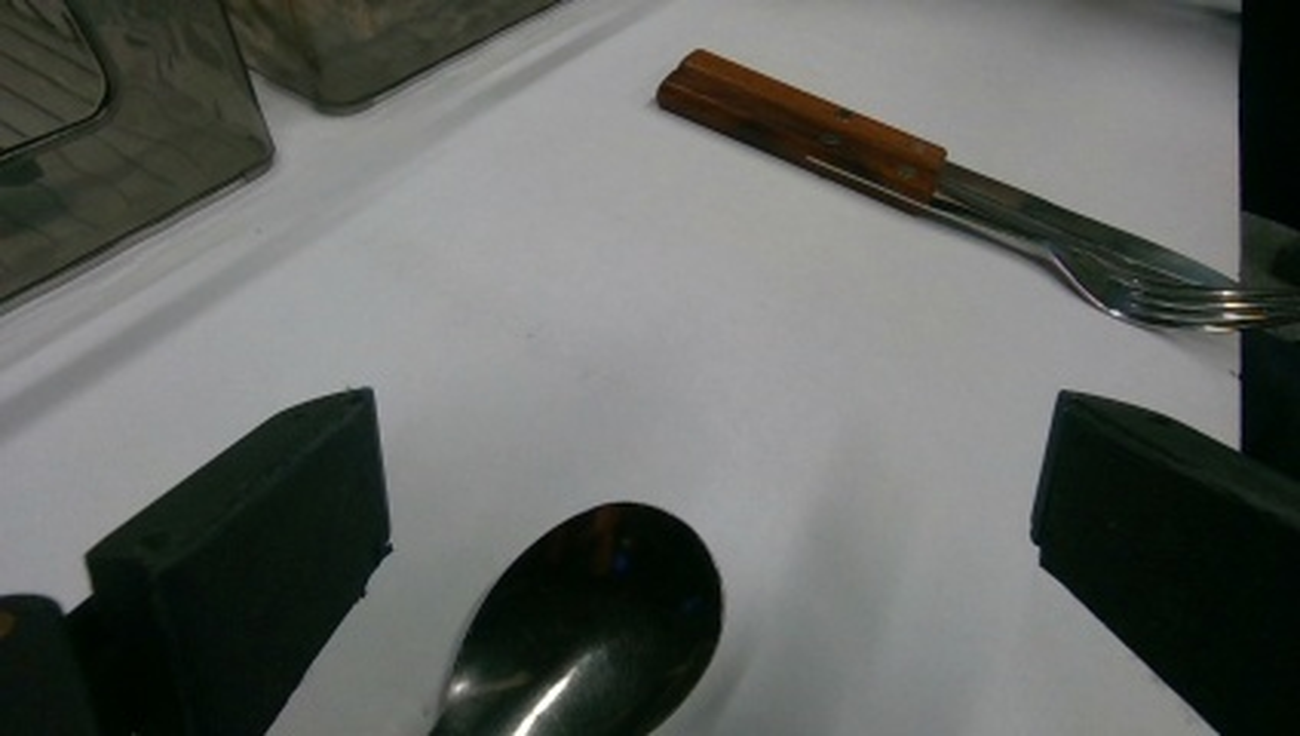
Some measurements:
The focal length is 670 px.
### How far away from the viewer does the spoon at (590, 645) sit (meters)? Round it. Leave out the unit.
0.10

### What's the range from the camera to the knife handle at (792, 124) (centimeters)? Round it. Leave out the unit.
22

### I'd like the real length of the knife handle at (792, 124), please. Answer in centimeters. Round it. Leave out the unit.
10

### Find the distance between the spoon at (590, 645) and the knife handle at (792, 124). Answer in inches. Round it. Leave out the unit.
7

